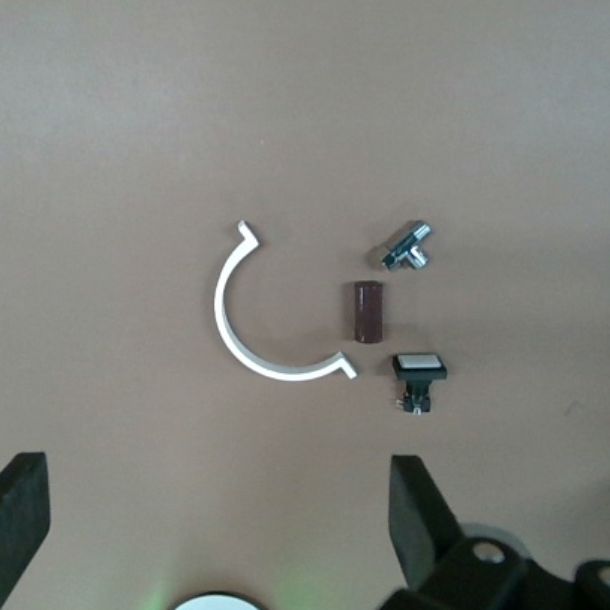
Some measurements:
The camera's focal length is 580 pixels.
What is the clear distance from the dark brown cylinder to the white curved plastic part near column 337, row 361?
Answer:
~21 mm.
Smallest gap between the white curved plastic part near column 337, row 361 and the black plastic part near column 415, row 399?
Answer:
~39 mm.
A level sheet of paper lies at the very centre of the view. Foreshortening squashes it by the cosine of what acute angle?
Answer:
~15°.
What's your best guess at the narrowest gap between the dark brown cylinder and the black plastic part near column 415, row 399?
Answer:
~28 mm.
